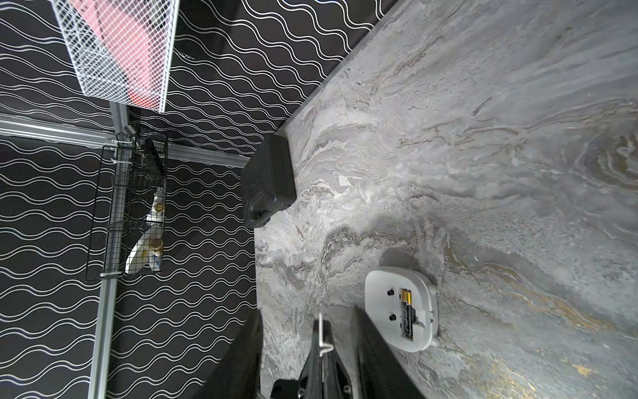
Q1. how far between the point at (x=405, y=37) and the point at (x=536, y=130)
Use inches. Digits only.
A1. 9

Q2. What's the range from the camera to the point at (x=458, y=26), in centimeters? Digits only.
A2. 29

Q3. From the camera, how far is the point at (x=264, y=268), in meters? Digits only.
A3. 0.72

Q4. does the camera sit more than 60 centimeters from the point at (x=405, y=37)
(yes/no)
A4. no

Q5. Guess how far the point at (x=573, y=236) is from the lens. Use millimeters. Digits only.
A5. 203

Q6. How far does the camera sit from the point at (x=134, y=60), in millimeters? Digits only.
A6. 372

